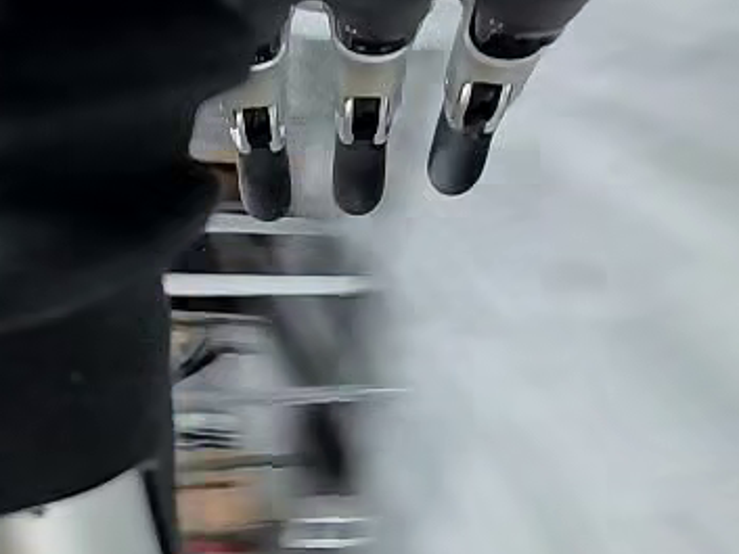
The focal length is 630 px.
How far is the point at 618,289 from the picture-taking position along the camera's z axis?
88.8cm

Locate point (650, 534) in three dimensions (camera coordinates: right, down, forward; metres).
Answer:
(0.366, 0.339, 0.840)

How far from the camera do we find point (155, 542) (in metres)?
0.095

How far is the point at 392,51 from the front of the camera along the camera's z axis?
0.133 m

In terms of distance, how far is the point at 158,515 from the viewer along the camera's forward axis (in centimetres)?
9.3

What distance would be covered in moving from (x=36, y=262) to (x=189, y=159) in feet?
0.057

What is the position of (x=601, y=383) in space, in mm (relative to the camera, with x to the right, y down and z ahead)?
(328, 153, 918)

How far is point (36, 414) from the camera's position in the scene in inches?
2.56

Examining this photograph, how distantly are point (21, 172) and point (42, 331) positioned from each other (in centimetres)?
1.8

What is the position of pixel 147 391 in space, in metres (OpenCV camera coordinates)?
(-0.027, 0.014, 0.074)

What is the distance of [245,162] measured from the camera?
16.3cm

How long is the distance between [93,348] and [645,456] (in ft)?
2.971

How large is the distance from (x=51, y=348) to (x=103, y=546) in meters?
0.039

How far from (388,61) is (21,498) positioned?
106 millimetres

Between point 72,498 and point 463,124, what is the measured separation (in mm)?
113

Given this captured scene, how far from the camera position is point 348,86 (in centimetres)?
14.2

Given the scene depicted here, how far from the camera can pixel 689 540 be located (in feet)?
2.584

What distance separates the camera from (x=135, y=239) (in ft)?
0.193
